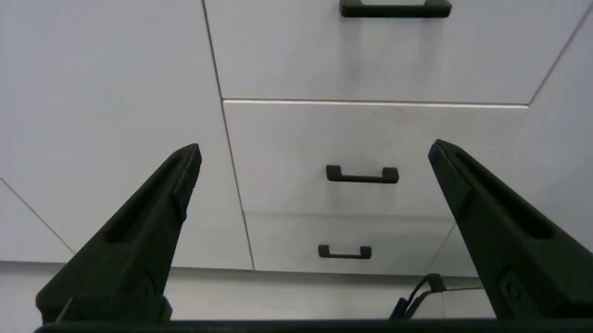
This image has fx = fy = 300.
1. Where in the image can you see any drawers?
[372, 152]
